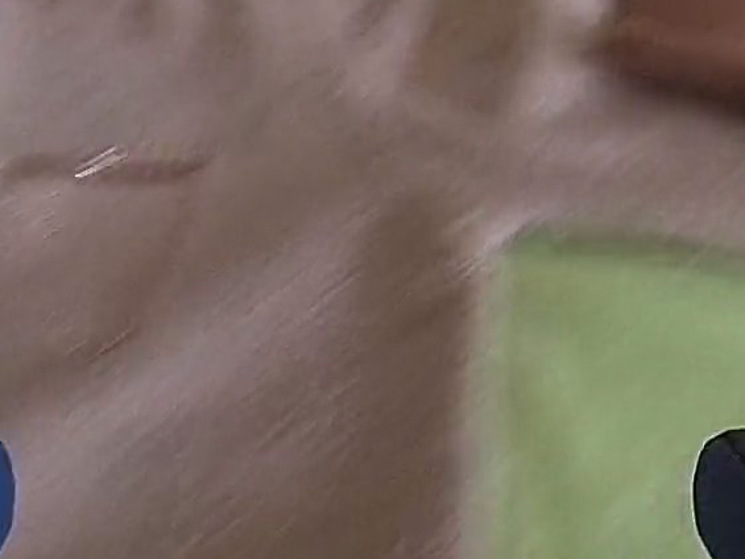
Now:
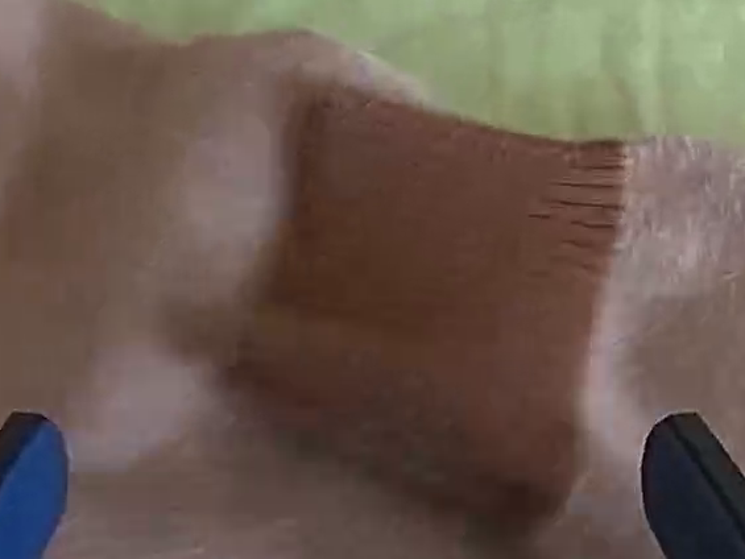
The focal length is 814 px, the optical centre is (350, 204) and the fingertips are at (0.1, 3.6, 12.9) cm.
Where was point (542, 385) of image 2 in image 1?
out of view
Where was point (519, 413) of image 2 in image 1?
out of view
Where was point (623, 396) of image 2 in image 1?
out of view
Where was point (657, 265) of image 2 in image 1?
out of view
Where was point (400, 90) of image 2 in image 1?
out of view
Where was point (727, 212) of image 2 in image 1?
out of view
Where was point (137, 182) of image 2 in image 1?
out of view
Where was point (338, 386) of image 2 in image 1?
[667, 68]
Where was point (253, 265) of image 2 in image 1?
[607, 18]
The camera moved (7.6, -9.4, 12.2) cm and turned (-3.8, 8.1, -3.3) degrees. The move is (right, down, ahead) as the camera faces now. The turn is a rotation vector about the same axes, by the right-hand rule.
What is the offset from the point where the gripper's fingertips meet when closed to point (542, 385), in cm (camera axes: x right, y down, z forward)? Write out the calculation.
Match in image 1: out of view, so can't triangulate
Estimated depth ≈ 14.1 cm
Right of the camera ≈ 3.4 cm
Down from the camera ≈ 3.3 cm
From the fingertips = (right, down, depth) - fingertips = (3.4, 3.3, 14.1) - (0.1, 3.6, 12.9) = (3.3, -0.3, 1.2) cm
Between the fingers? maybe
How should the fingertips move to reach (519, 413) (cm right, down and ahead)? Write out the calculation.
Match in image 1: out of view, so can't triangulate
Estimated depth ≈ 13.8 cm
Right of the camera ≈ 3.0 cm
Down from the camera ≈ 3.7 cm
From the fingertips = (right, down, depth) - fingertips = (3.0, 3.7, 13.8) - (0.1, 3.6, 12.9) = (2.9, 0.1, 0.9) cm
Between the fingers? maybe
